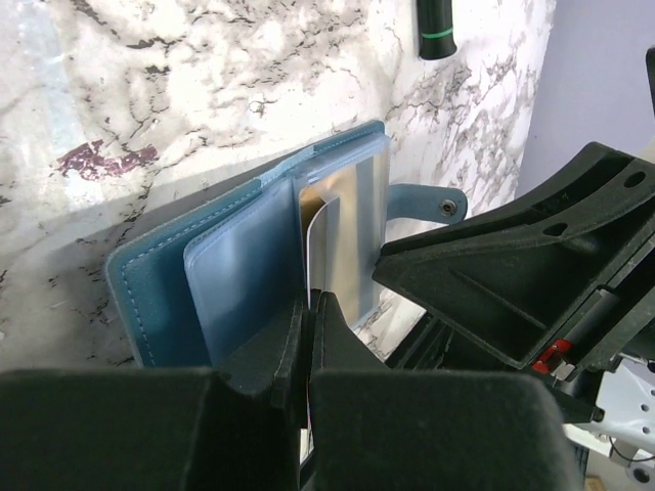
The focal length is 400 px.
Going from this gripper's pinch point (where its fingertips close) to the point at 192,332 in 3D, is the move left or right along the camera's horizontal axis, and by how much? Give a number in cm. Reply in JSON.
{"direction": "left", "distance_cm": 3.4}

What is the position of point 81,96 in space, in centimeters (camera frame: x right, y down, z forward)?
(-5.9, -3.6, 9.3)

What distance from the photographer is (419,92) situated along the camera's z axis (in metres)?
0.242

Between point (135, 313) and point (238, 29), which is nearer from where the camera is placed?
point (135, 313)

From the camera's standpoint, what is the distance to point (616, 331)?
165 millimetres

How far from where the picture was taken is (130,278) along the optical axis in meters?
0.098

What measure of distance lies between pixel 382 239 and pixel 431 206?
0.123 ft

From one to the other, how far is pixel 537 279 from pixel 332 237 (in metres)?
0.092

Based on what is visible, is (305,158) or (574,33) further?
(574,33)

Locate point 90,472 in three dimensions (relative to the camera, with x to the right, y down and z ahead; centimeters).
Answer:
(-1.7, 1.6, 2.9)

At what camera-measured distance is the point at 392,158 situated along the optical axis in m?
0.236

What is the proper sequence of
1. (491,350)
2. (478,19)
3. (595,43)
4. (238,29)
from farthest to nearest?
(595,43), (478,19), (491,350), (238,29)

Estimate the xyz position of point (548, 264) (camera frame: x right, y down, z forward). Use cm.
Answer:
(9.3, 0.6, 17.1)

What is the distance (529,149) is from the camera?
0.597 m

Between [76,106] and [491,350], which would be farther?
[491,350]

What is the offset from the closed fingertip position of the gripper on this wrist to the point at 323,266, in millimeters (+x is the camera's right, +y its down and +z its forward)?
(4, -12, 17)

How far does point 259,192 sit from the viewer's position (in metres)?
0.133

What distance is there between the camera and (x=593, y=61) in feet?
1.677

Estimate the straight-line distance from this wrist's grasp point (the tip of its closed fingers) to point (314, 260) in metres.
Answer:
0.018

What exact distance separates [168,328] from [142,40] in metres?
0.076

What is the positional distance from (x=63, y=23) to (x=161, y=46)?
0.023 m

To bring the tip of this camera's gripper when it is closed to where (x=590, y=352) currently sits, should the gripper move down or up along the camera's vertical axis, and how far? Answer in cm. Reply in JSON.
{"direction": "down", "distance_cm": 2.5}

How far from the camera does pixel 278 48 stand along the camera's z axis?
14.0 cm

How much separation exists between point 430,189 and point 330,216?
0.279 feet

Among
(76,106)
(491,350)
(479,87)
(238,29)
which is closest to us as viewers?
(76,106)

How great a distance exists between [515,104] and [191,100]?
44.0 centimetres

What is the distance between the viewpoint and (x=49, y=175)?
0.092 meters
